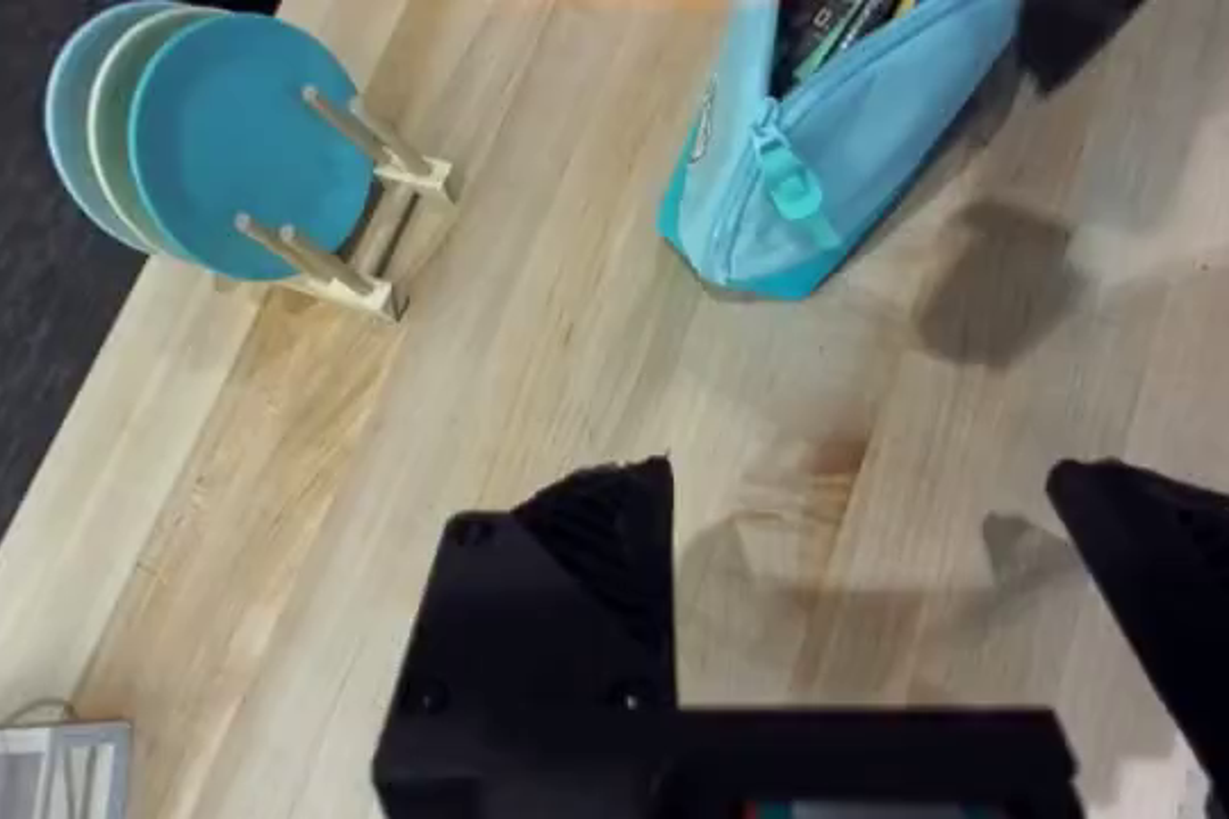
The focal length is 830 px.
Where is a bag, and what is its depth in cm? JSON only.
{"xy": [797, 169], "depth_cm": 29.7}
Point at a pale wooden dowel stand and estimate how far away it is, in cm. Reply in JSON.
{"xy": [335, 280], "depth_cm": 39.9}
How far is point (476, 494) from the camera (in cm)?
37.6
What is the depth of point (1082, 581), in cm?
30.8
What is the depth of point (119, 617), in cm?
40.4
